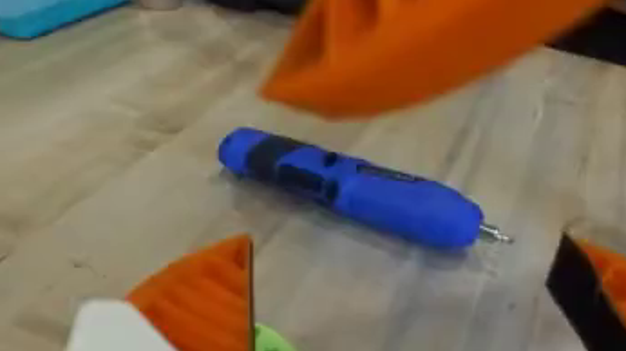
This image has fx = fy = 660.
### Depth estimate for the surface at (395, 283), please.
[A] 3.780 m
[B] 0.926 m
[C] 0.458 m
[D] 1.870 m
[C]

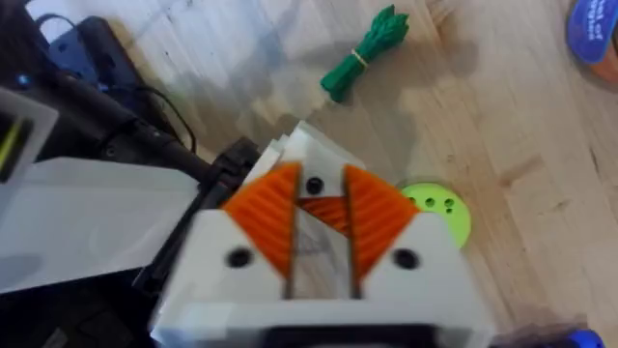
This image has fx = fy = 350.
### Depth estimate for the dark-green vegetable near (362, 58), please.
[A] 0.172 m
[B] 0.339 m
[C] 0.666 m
[B]

